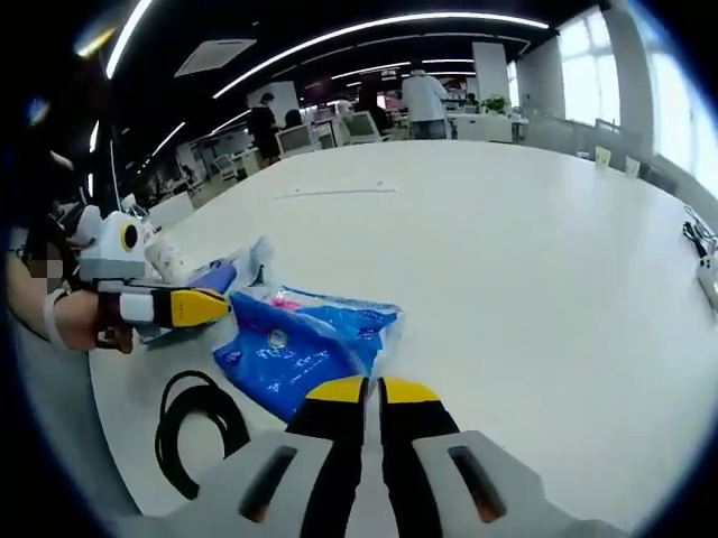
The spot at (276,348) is 1.7 cm above the tabletop.
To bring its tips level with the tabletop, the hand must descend 2.4 cm.
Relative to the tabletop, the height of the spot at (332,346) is 2.4 cm.
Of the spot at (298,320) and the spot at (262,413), the spot at (262,413) is lower.
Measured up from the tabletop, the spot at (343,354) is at 2.2 cm.
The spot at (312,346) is 2.0 cm above the tabletop.
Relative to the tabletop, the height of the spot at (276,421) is 0.0 cm.
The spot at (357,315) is 1.8 cm above the tabletop.
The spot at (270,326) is 2.5 cm above the tabletop.
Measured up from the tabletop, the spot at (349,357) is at 2.2 cm.
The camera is 14.8 cm above the tabletop.
